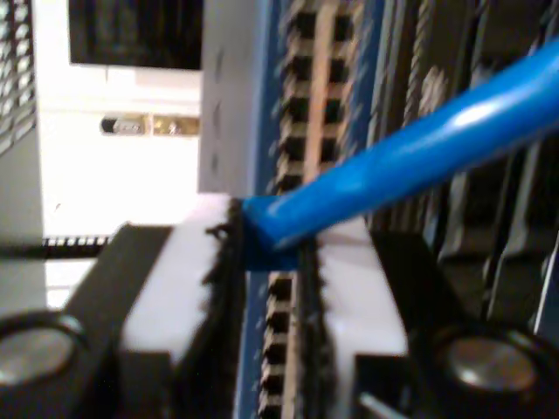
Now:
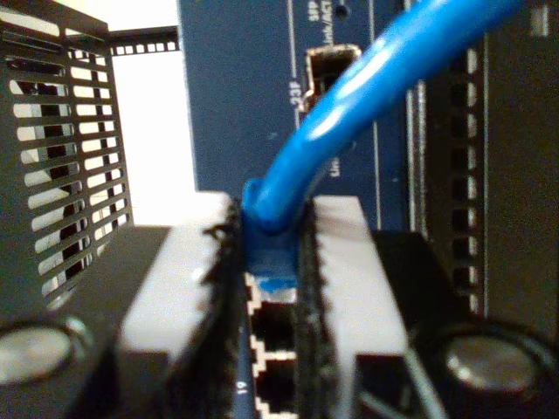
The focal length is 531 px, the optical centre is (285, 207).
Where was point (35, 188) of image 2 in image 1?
out of view
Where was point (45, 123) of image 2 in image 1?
out of view
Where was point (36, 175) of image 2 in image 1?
out of view
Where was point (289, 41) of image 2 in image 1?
out of view
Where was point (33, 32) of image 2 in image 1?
out of view
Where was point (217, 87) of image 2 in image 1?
out of view
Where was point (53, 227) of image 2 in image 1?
out of view
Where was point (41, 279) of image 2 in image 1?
out of view
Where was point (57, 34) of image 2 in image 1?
out of view
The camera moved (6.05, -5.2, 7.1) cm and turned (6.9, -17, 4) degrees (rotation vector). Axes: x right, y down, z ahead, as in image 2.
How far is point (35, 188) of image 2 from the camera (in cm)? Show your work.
Match in image 1: out of view, so can't triangulate
Depth ≈ 33.4 cm
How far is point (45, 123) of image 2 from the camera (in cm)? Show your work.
Match in image 1: out of view, so can't triangulate
Depth ≈ 35.1 cm
